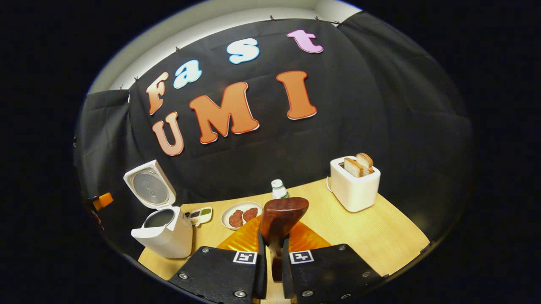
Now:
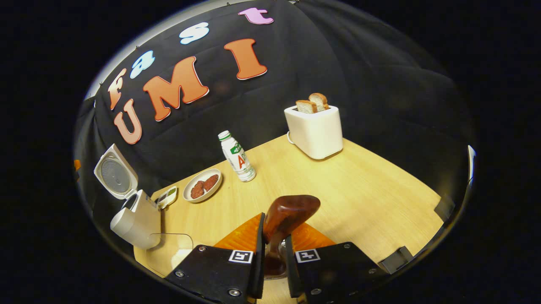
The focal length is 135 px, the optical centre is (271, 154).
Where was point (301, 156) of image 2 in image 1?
[338, 206]
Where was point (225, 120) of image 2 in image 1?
[271, 156]
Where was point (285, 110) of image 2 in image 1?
[332, 163]
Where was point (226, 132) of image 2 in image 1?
[280, 182]
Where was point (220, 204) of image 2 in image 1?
hidden
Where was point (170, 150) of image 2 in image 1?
[210, 172]
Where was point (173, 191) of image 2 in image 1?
[208, 211]
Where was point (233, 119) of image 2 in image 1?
[278, 157]
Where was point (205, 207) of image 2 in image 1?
hidden
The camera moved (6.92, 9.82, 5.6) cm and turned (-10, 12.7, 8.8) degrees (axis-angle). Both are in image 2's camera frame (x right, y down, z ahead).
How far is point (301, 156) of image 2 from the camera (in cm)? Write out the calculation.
Same point in image 1: (338, 206)
Lens distortion: too large to triangulate
Estimated depth ≈ 46.5 cm
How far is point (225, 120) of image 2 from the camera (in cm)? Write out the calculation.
Same point in image 1: (271, 156)
Lens distortion: too large to triangulate
Estimated depth ≈ 64.1 cm
